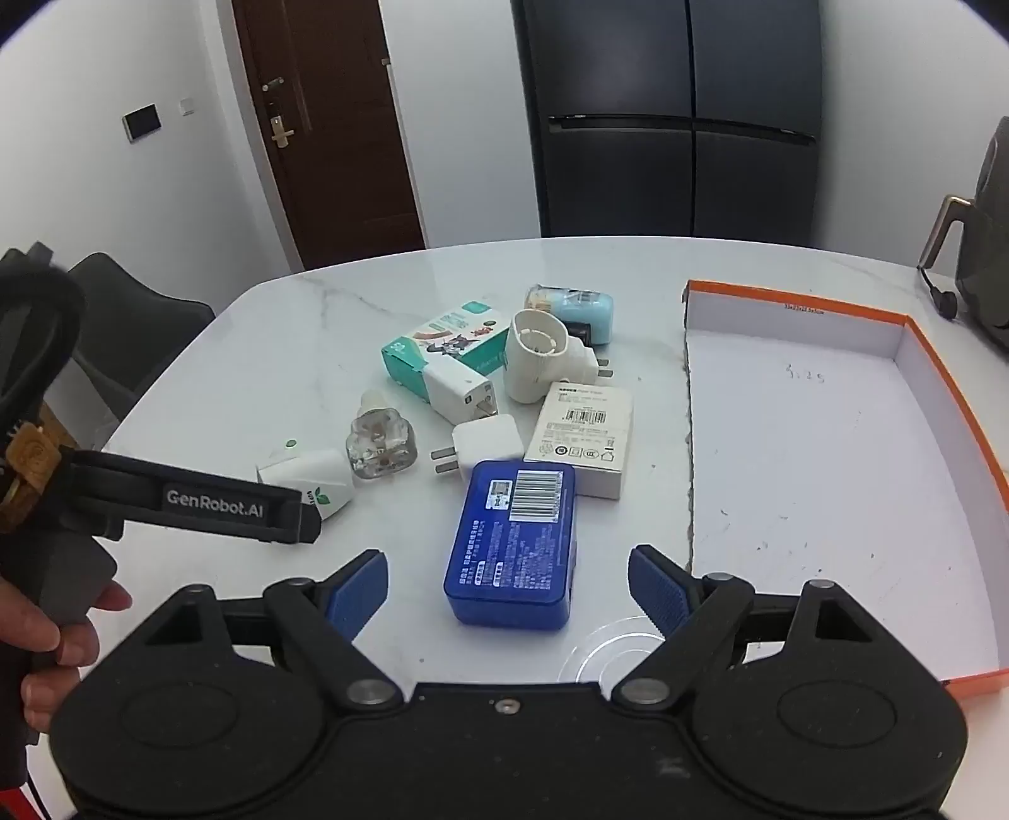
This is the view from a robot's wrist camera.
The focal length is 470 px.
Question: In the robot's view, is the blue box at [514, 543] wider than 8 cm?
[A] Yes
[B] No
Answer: [B]

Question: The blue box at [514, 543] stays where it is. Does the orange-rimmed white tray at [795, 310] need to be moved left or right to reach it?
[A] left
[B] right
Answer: [A]

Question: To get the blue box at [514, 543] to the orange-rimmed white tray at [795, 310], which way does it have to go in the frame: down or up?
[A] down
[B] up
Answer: [B]

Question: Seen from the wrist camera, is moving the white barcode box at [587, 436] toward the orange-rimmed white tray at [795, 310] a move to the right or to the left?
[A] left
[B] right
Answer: [B]

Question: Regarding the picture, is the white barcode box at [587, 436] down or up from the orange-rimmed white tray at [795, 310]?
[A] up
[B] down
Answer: [B]

